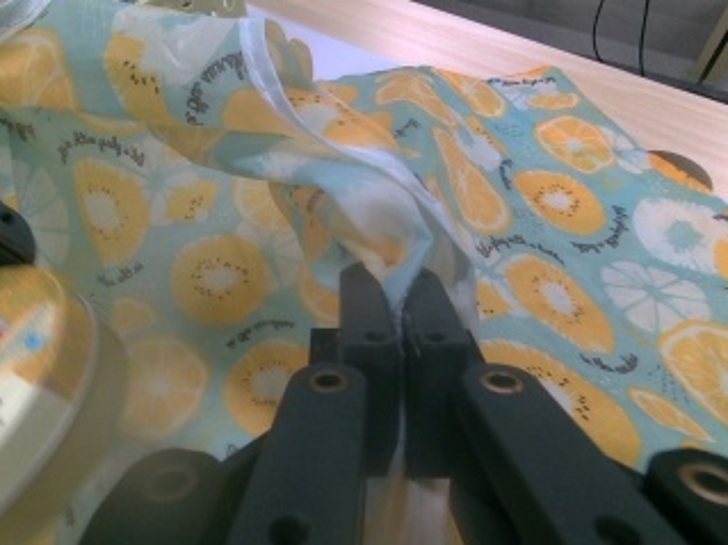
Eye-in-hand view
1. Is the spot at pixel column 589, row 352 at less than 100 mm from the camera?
No.
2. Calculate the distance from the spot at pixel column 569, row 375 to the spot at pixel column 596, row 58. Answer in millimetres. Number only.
1353
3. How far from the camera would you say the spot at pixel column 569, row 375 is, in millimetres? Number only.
206
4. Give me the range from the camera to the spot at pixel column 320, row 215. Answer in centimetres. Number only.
12.8
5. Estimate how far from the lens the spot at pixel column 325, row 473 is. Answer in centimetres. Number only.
5.4
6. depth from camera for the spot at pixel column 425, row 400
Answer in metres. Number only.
0.080
